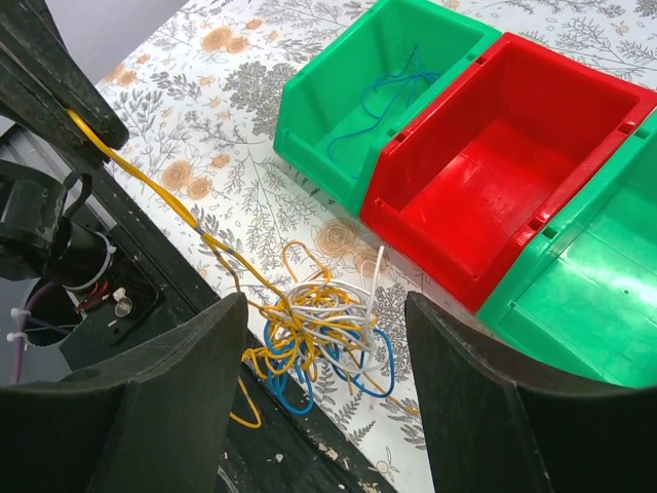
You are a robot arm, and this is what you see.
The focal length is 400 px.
Is the red plastic bin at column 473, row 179 still farther away than 0.3 m along the line the tool tip is pointing? No
Estimate the left/right move needed to align the gripper with the red plastic bin. [m] Right 0.13 m
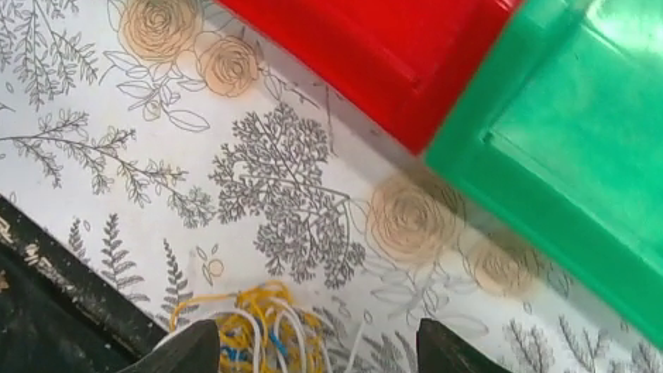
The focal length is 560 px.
Is the red plastic bin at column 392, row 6 still farther away than 0.2 m along the line the tool tip is pointing? No
Estimate the left/right move needed to align the gripper with the red plastic bin. [m] Right 0.03 m
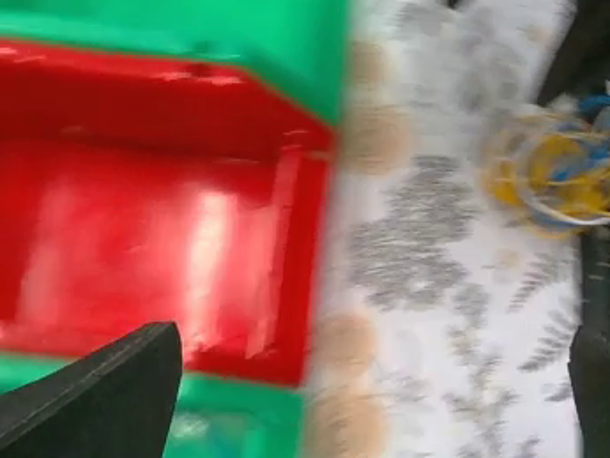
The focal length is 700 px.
Is the red plastic bin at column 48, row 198 still farther away than 0.07 m along the line the tool tip is pointing? Yes
Estimate the left/right move needed to align the gripper with the red plastic bin. [m] Left 0.16 m
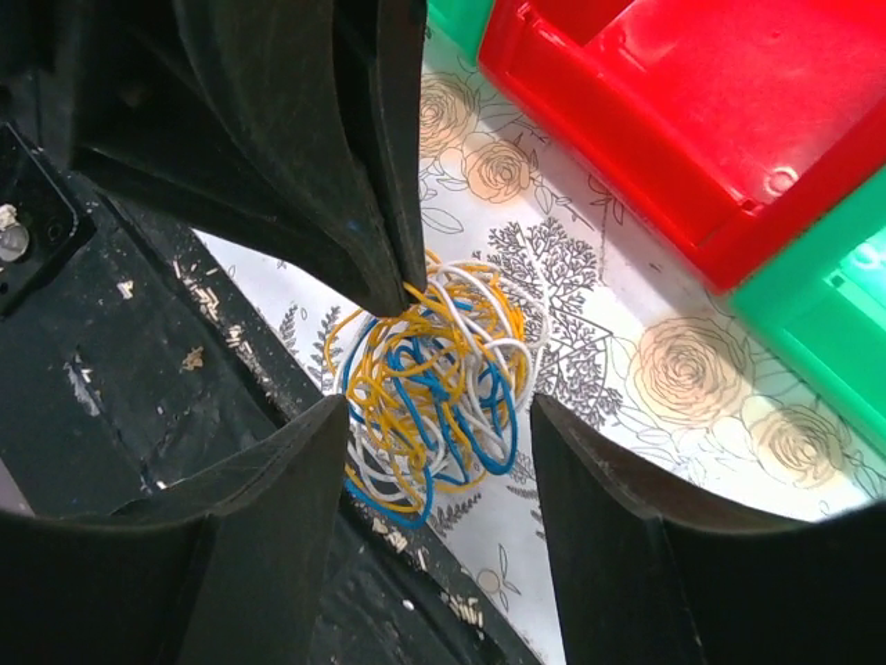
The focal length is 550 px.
Is the red plastic bin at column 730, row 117 still farther away than 0.2 m along the line the tool tip is pointing? No
Estimate the left/right move needed to align the gripper with the red plastic bin. [m] Right 0.11 m
